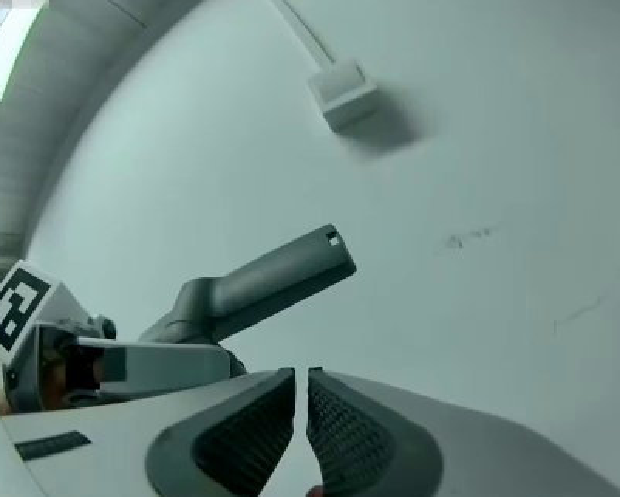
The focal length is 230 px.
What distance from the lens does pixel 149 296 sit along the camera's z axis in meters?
0.484

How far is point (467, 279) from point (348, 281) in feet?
0.517

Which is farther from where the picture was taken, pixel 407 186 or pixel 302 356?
pixel 302 356

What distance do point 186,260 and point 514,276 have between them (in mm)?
549

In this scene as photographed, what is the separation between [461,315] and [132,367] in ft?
1.095

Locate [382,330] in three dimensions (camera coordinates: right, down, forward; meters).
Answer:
(0.098, 0.110, 0.299)

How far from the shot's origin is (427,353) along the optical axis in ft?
0.902

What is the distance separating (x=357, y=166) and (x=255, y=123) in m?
0.221

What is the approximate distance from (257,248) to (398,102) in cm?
32.2

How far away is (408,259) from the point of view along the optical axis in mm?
295

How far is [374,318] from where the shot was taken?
11.98 inches

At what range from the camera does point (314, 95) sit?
31.2cm

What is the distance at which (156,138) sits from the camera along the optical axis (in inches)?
20.93

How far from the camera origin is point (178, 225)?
459 mm

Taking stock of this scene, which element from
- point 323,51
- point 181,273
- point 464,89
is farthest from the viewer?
point 181,273

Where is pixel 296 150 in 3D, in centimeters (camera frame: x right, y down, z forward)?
(-2.3, -16.1, 36.8)

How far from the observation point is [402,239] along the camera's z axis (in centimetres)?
30.0

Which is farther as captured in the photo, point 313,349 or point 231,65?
point 231,65

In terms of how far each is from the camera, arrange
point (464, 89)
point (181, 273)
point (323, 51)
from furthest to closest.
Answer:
point (181, 273) → point (323, 51) → point (464, 89)

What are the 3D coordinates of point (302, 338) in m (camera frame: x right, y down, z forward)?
(-0.011, 0.135, 0.338)

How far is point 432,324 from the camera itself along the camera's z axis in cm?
27.7

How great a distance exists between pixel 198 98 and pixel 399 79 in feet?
1.509

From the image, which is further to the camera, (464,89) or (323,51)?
(323,51)
